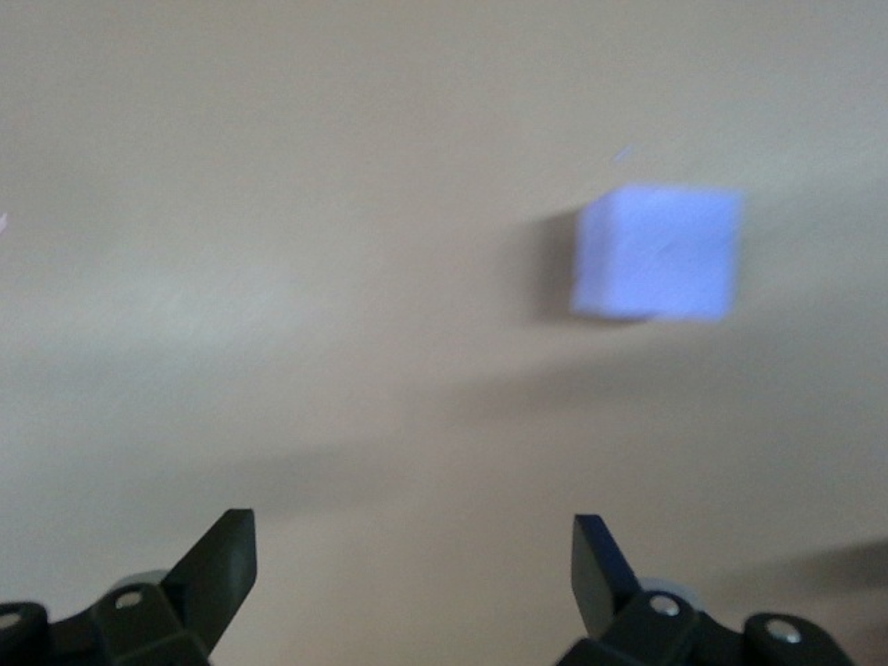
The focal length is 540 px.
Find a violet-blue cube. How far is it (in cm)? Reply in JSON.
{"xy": [655, 243], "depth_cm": 25.3}
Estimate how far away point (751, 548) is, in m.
0.330
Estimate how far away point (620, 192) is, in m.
0.250
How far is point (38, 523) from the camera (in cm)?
33.0
